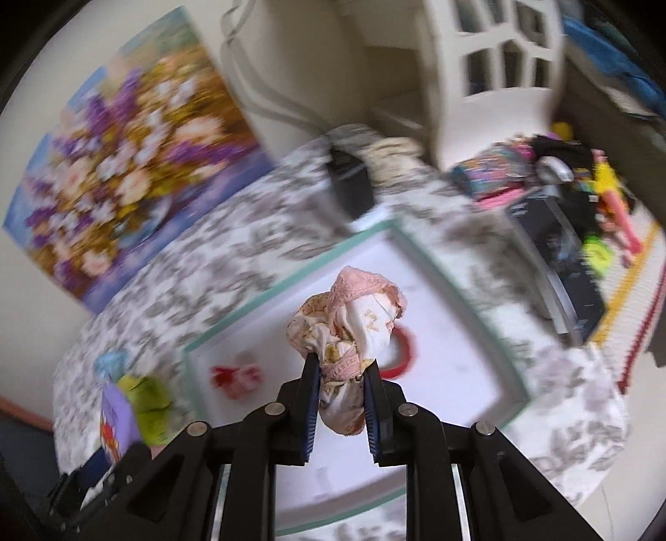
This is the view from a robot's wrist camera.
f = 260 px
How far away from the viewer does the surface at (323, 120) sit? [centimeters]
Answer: That's 44 centimeters.
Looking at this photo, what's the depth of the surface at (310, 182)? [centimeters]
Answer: Somewhere near 38 centimeters.
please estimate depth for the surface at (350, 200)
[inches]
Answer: Looks like 10 inches.
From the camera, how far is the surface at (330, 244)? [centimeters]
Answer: The surface at (330, 244) sits about 31 centimeters away.
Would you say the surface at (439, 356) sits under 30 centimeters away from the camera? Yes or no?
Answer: Yes.
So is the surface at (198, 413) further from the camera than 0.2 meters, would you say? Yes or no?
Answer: Yes.
